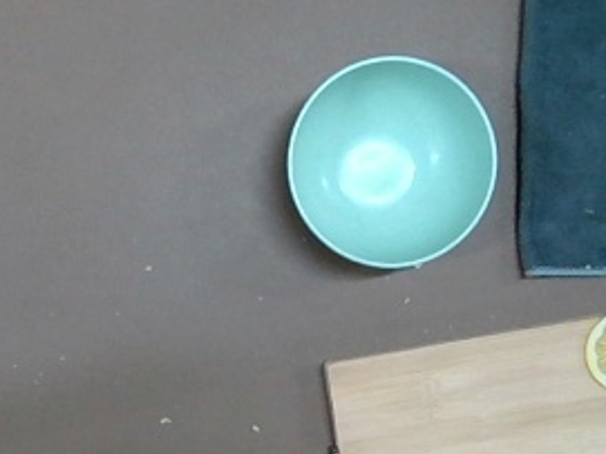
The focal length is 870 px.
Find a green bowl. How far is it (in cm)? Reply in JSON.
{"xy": [390, 146], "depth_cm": 58.4}
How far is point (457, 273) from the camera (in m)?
0.60
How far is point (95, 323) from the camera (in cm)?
60.6
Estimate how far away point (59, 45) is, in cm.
59.2
